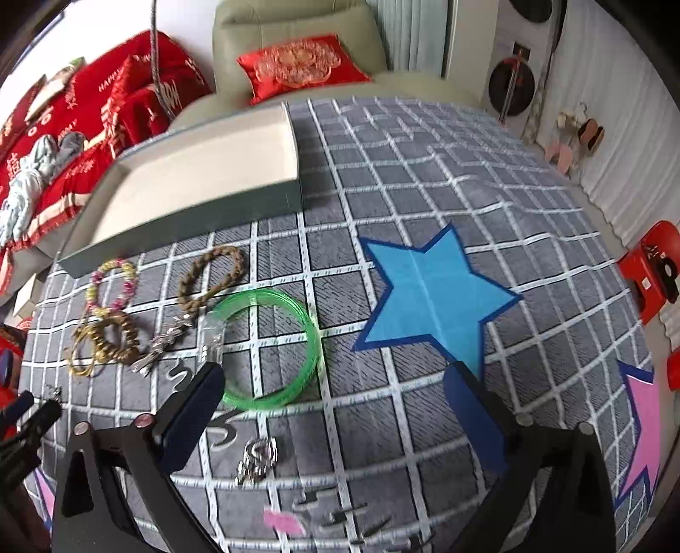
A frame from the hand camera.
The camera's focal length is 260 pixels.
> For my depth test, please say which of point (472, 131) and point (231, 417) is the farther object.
Point (472, 131).
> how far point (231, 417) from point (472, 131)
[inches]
18.4 inches.
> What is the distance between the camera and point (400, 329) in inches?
6.3 inches.
